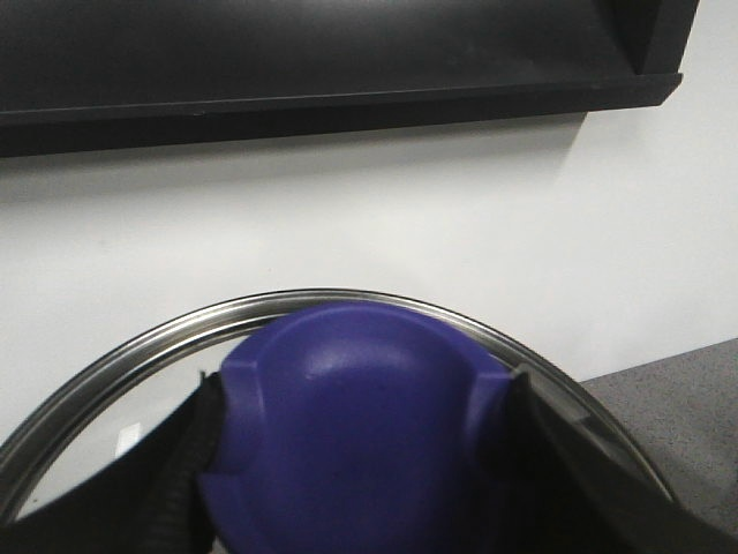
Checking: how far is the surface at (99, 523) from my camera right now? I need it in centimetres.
6.4 centimetres
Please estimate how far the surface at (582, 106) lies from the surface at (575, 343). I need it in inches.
11.1 inches
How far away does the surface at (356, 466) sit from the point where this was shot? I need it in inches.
4.1 inches
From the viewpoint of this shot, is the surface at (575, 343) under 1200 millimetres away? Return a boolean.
true
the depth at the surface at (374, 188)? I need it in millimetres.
413 millimetres
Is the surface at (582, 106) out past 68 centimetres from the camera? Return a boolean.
false
